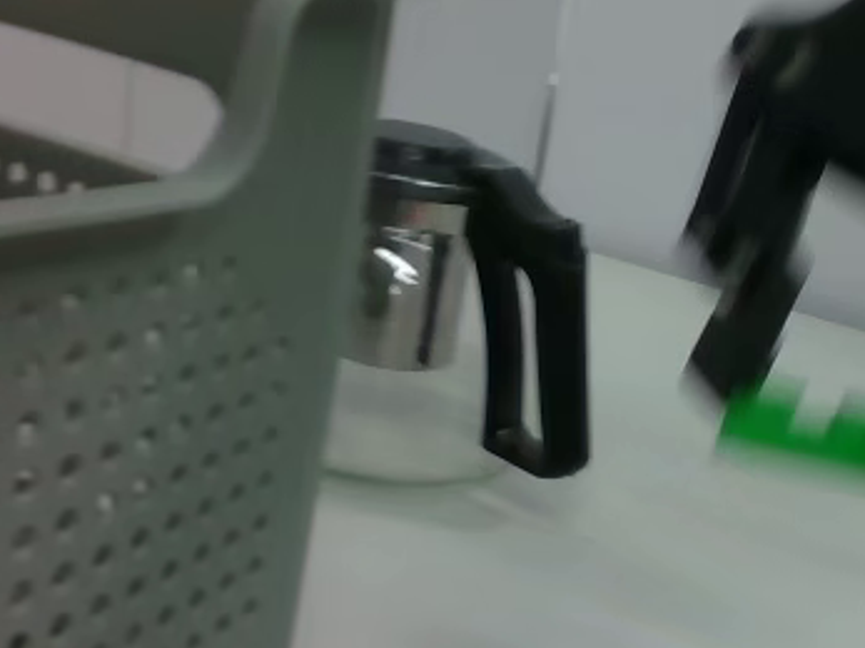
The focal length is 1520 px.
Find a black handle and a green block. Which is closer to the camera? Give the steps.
Black handle: pixel (514, 233), depth ≈ 51.3 cm
Green block: pixel (759, 419), depth ≈ 35.6 cm
Compare the depths: 35.6 < 51.3
Closer: green block
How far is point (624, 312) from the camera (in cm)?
84.4
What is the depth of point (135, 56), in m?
0.379
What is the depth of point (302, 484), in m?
0.336
